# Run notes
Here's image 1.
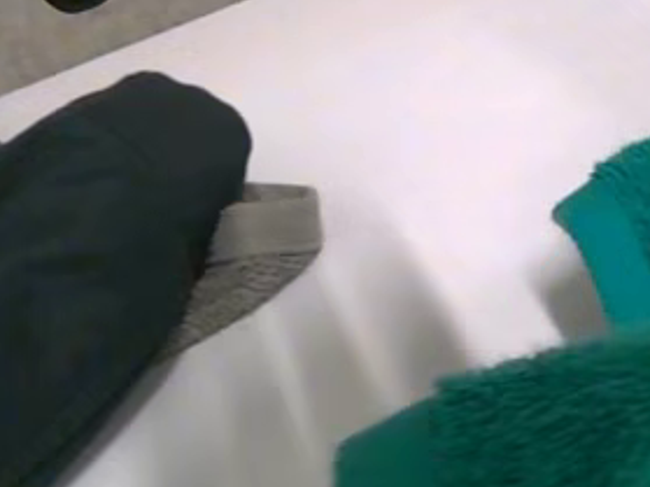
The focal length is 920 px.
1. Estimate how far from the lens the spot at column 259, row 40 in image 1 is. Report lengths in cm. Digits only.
55.5
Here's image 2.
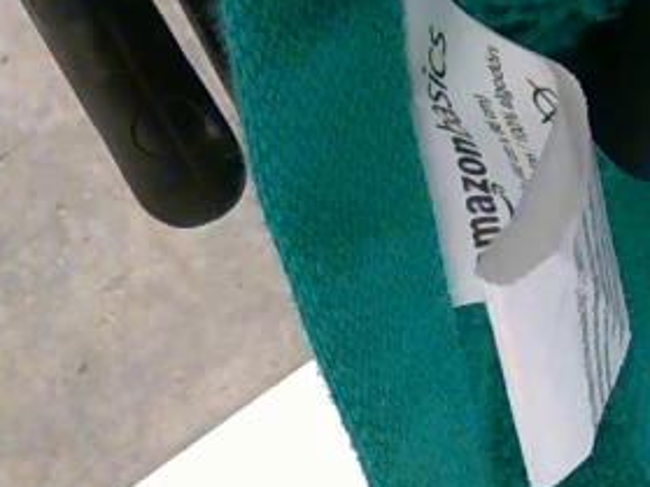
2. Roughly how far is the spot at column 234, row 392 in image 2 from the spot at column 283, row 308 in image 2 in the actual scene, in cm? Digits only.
7.7
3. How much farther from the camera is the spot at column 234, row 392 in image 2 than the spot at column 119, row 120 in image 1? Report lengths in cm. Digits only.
44.8
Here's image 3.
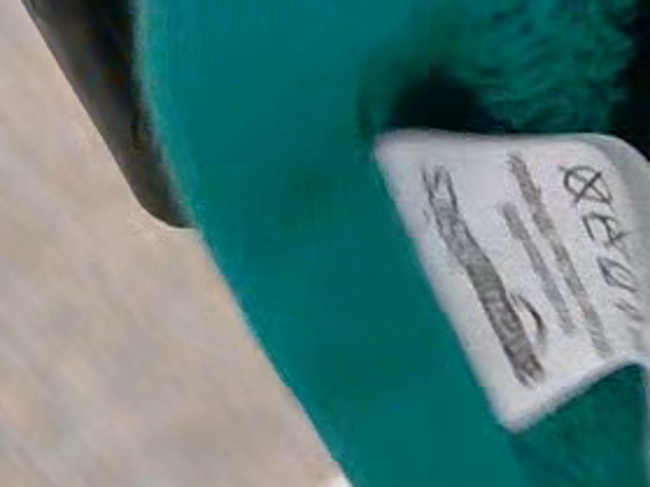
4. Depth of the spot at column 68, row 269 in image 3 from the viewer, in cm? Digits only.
60.0
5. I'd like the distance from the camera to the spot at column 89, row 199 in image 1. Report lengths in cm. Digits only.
28.6
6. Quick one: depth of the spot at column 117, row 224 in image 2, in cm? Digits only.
70.0
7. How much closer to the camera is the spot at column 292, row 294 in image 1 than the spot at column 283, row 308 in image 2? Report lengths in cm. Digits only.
45.7
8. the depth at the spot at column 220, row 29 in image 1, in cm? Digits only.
60.1
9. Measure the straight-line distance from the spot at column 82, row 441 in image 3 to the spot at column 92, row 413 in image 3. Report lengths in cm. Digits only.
2.0
